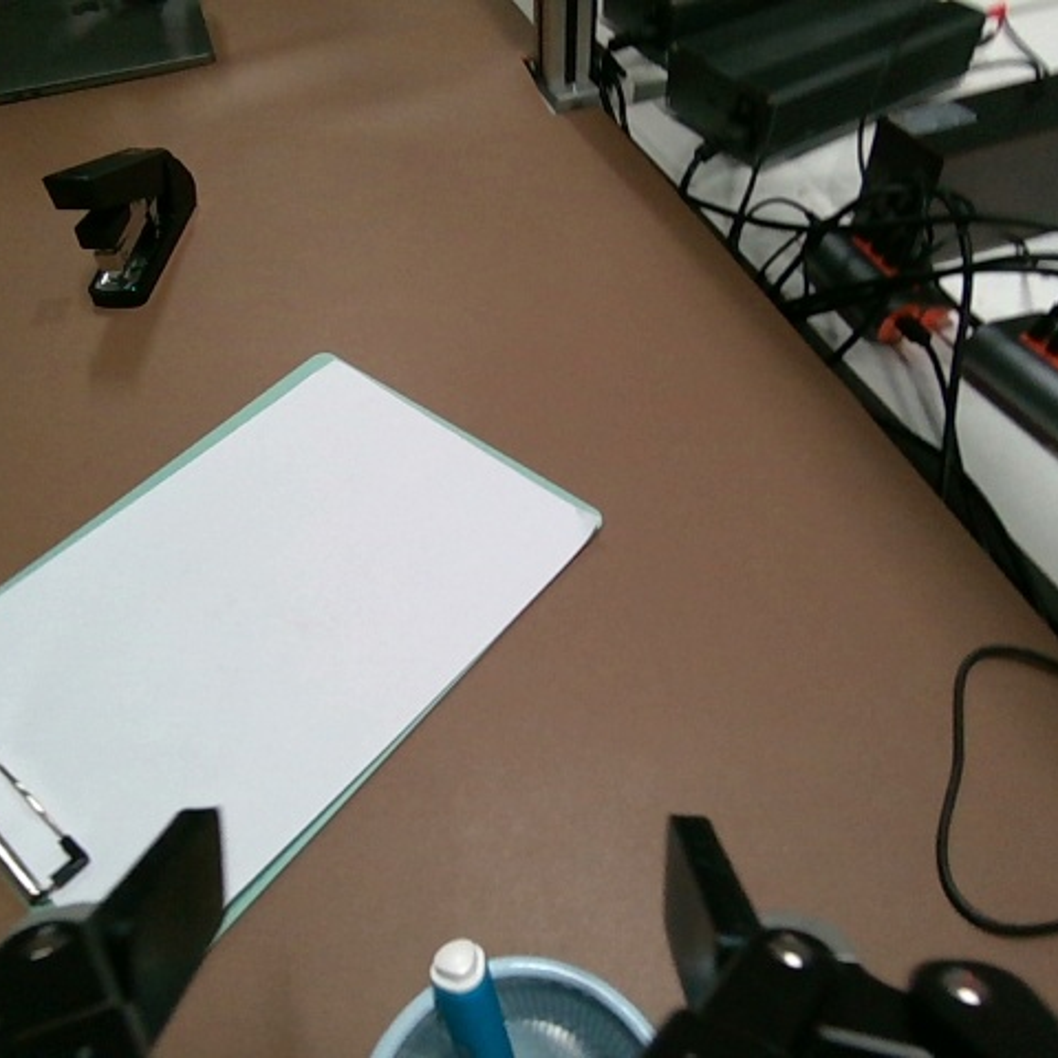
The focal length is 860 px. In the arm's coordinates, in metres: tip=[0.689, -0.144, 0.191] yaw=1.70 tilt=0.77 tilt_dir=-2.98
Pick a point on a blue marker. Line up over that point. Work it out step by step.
Blue marker: pixel (466, 995)
Going straight down, the gripper lands at: (478, 935)
Error right in the image ≈ -0.003 m
Error up in the image ≈ -0.015 m
Image right, in the arm's axes = (cos(yaw), sin(yaw)) = (cos(1.70), sin(1.70)) = (-0.129, 0.992)
Image up, in the arm's axes = (-sin(yaw), cos(yaw)) = (-0.992, -0.129)
Move = error right * image right + error up * image up = -0.003 * (-0.129, 0.992) + (-0.015) * (-0.992, -0.129) = (0.015, -0.001) m
New position = tip + move = (0.689, -0.144) + (0.015, -0.001) = (0.704, -0.145) m
Distance to move = sqrt(0.015^2 + (-0.001)^2) = 0.015 m
Lined up already (within 0.02 m)? 0.015 < 0.02, so yes
